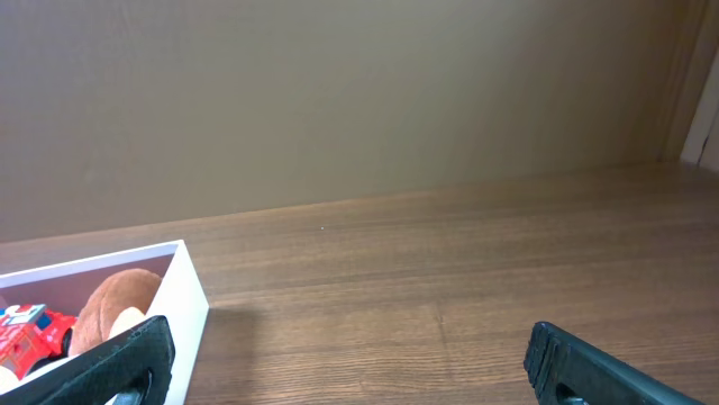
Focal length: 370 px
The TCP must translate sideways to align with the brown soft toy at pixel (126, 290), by 8.1 in left.
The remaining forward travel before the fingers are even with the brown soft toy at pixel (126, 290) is 7.4 in.
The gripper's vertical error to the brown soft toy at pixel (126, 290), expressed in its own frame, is 5.3 in down.
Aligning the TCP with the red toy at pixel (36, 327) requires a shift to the left.
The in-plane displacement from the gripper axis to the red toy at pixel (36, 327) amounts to 11.4 in left and 6.7 in down.
